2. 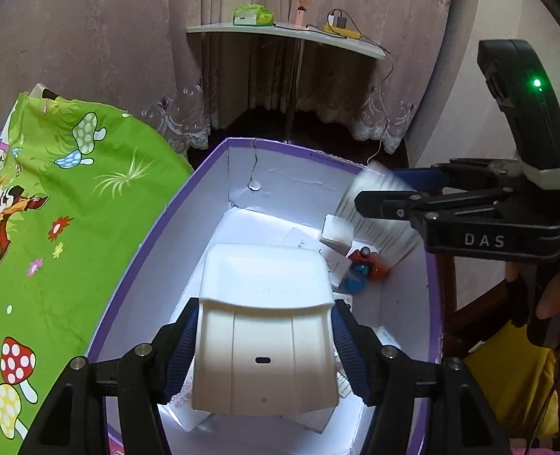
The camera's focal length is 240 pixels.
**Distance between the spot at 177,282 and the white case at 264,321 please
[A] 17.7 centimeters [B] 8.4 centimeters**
A

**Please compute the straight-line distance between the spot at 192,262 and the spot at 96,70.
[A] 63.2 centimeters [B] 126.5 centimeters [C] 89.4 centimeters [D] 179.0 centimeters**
A

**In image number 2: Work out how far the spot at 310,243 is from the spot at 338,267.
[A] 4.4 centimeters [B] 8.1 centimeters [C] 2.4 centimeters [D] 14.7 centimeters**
A

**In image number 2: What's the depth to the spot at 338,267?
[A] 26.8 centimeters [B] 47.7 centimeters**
A

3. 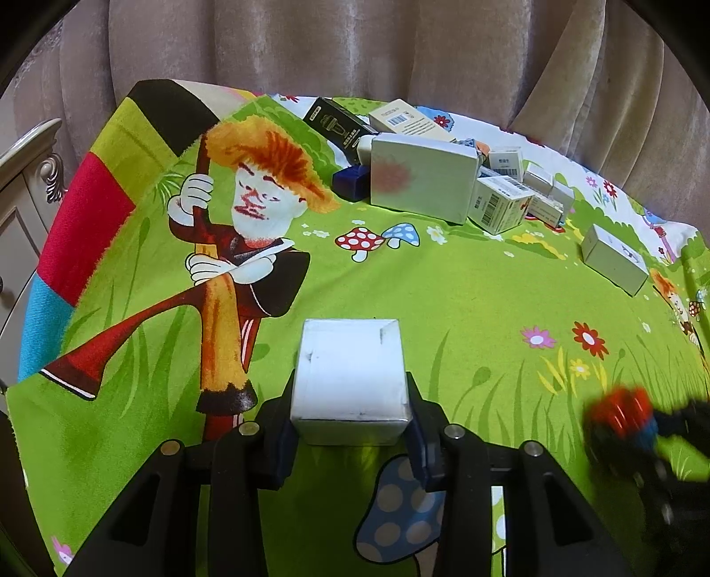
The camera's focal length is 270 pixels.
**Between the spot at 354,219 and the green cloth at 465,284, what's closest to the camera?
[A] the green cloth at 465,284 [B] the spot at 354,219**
A

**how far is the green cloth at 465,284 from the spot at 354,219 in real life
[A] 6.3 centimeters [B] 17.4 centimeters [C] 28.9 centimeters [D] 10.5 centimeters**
D

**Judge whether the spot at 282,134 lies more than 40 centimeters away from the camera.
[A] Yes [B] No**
B

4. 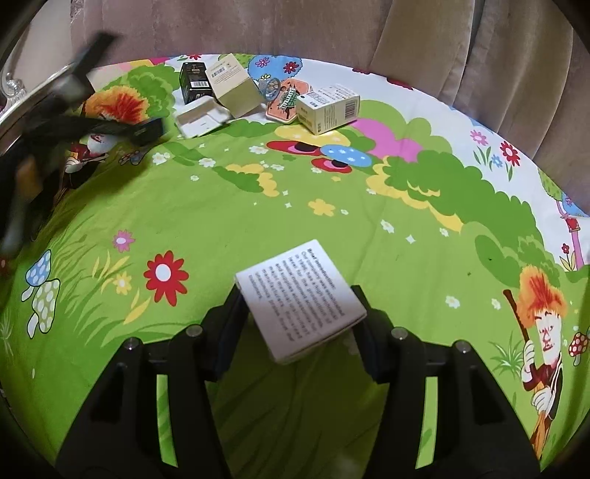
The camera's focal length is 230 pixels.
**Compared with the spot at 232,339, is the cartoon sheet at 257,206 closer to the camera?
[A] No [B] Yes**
A

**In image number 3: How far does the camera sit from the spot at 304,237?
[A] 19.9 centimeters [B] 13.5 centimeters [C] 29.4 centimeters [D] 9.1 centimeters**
A

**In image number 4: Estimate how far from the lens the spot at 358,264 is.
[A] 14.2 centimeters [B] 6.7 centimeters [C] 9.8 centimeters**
A

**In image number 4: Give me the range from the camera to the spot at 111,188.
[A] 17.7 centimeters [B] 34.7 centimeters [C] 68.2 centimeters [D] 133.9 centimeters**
A

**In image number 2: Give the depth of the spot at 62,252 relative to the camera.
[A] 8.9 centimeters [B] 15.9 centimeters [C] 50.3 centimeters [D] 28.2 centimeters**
B

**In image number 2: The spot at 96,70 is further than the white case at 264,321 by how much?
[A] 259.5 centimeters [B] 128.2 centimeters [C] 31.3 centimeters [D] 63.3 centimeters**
C

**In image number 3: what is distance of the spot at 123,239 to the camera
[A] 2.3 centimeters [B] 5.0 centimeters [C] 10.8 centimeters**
C

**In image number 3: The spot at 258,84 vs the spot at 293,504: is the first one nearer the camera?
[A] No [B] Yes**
A

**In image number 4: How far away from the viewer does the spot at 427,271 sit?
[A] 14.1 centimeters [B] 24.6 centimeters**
A

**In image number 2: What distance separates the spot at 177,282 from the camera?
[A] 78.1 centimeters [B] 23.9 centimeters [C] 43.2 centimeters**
B

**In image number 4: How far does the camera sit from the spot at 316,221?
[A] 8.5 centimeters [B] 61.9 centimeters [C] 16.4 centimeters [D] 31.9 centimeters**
C

